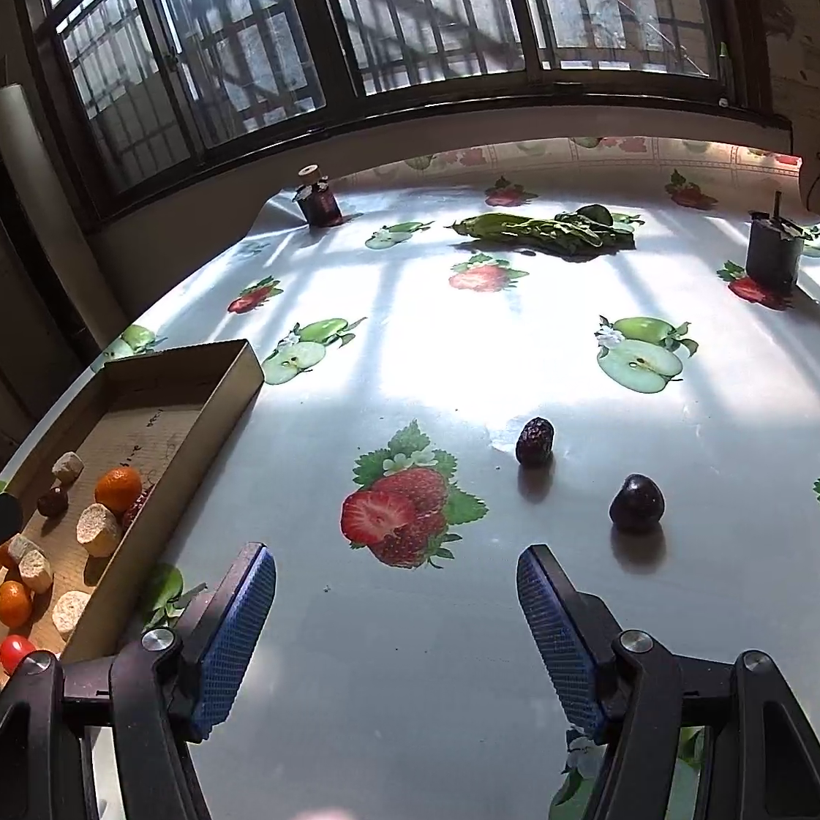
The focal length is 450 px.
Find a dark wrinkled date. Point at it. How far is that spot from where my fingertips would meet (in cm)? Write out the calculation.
Where the fingertips would meet: pixel (397, 555), depth: about 12.9 cm
Dark wrinkled date: pixel (535, 441), depth: about 21.5 cm
Ahead = object depth - fingertip depth = 21.5 - 12.9 = 8.6 cm
Right of the fingertips: about 6.9 cm
Down from the fingertips: about -3.2 cm
Total distance = sqrt(ahead^2 + right^2 + down^2) = sqrt(8.6^2 + 6.9^2 + (-3.2)^2) = 11.5 cm
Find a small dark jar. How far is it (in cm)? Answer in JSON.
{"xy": [321, 202], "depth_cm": 62.7}
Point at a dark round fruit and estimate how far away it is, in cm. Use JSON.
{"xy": [637, 503], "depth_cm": 17.5}
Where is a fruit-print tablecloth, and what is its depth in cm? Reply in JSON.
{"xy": [438, 659], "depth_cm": 16.6}
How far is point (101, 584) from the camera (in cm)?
18.6
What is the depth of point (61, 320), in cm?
151.8
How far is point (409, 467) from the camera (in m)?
0.245
